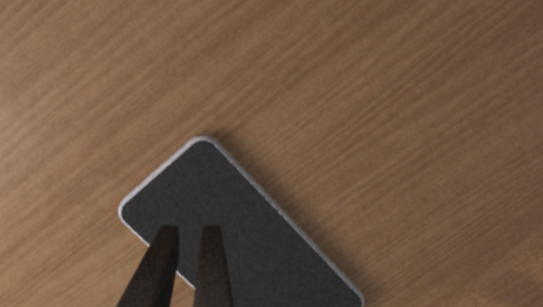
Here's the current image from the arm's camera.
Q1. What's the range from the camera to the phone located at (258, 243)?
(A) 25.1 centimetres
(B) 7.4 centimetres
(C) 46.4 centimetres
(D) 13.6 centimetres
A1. A

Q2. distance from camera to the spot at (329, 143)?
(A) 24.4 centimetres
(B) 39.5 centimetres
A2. A

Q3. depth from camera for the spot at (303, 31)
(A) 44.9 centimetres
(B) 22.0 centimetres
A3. B

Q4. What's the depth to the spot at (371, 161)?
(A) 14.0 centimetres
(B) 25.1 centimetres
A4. B

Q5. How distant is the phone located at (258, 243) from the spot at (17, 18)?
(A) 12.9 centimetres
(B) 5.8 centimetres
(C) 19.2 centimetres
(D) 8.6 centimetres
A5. C

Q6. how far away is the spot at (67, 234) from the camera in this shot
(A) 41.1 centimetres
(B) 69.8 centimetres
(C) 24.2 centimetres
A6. C

